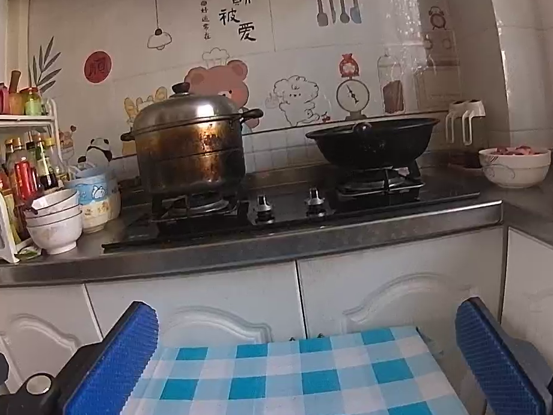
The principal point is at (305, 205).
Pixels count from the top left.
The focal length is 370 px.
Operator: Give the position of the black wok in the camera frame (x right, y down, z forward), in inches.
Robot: (6.2, -4.7, 29.6)
